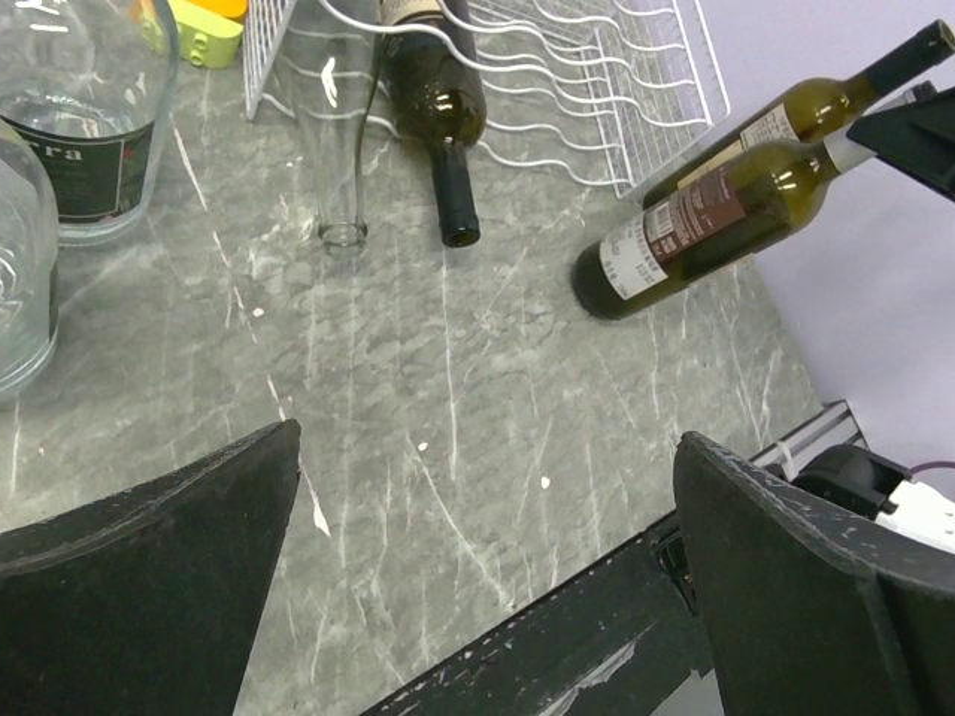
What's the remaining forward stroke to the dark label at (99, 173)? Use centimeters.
roughly 18.5cm
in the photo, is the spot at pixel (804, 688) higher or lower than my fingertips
lower
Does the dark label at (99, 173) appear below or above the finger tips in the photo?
above
